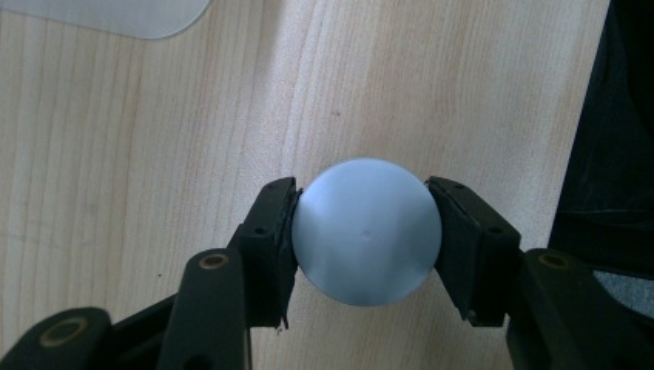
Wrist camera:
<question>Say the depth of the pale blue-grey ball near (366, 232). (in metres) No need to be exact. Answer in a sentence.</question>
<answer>The depth of the pale blue-grey ball near (366, 232) is 0.08 metres.</answer>
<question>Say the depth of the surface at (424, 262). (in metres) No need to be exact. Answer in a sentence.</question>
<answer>The depth of the surface at (424, 262) is 0.08 metres.</answer>
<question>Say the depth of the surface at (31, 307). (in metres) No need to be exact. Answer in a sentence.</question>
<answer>The depth of the surface at (31, 307) is 0.15 metres.</answer>
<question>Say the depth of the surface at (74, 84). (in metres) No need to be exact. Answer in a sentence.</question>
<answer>The depth of the surface at (74, 84) is 0.14 metres.</answer>
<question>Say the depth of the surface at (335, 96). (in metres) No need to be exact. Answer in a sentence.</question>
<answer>The depth of the surface at (335, 96) is 0.14 metres.</answer>
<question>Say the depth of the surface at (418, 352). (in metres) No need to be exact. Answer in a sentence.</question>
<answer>The depth of the surface at (418, 352) is 0.14 metres.</answer>
